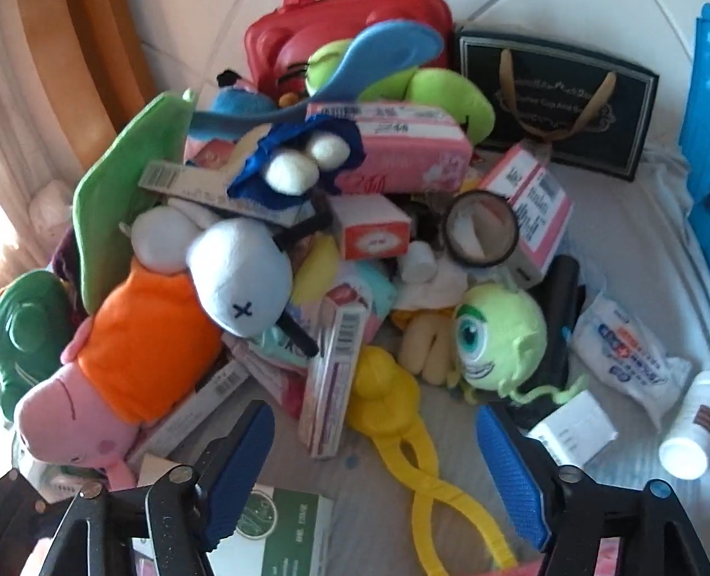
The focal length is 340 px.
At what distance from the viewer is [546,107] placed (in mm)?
341

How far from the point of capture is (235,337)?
0.747 ft

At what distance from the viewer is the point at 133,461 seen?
19.0 cm

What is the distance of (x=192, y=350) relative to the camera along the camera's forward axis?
0.696 ft

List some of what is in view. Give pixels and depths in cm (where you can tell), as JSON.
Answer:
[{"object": "black gift bag", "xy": [559, 103], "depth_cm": 33.0}, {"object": "white bottle", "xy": [697, 423]}, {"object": "tape roll", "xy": [485, 230], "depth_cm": 22.0}, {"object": "green one-eyed plush", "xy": [498, 340], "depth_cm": 16.8}, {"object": "red case", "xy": [350, 21], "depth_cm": 32.9}]

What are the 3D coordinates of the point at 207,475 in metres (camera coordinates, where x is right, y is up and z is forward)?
(-0.037, -0.045, 0.069)

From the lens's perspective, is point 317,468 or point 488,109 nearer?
point 317,468

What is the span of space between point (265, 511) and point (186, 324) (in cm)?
12.6

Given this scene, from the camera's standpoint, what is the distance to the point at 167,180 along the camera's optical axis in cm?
19.9

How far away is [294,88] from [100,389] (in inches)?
16.50

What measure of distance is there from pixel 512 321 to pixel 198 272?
6.56 inches

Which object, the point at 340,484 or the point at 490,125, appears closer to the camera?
the point at 340,484

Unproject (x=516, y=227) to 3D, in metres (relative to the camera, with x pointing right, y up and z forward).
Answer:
(0.108, 0.043, 0.210)

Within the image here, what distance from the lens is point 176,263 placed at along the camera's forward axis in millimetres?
193

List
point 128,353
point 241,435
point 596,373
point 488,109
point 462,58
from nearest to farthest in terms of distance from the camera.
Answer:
point 241,435
point 128,353
point 596,373
point 488,109
point 462,58

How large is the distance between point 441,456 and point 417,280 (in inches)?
4.79

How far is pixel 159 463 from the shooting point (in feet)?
0.61

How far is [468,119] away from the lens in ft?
0.91
